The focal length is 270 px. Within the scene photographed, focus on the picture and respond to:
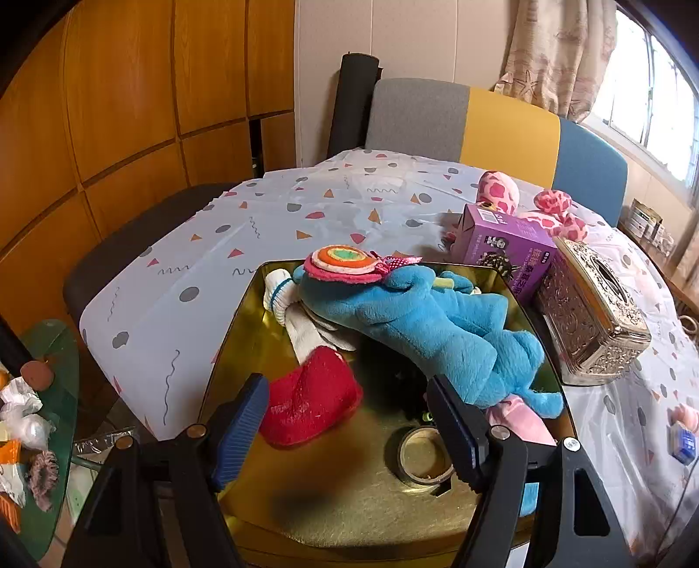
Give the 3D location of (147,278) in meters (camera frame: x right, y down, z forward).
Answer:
(-0.332, -0.044, 0.353)

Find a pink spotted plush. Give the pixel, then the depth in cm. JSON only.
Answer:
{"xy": [552, 200], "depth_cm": 31.4}

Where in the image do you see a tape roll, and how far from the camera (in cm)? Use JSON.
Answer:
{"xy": [424, 455], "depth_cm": 18.5}

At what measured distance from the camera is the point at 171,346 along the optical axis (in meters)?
0.26

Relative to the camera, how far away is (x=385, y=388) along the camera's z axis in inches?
9.11

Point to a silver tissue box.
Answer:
(590, 319)

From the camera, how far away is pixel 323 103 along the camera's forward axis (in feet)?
3.65

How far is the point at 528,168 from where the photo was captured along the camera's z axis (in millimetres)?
724

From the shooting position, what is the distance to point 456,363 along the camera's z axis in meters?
0.15

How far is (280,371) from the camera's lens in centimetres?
24.7

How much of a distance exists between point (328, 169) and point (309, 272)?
2.029ft

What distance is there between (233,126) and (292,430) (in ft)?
3.76

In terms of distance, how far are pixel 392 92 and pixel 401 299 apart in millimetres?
1056

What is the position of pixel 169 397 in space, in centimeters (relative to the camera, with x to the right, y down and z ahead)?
(-17.8, 9.3, 21.4)

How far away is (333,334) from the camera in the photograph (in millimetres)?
250

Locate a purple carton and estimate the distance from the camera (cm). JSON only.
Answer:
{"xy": [507, 249], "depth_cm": 26.3}

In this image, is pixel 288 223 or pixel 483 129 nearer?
pixel 288 223

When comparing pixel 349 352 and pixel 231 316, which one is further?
pixel 231 316

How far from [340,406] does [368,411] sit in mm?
37

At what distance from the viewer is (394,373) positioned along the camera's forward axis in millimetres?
241

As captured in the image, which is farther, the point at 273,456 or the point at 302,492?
the point at 273,456
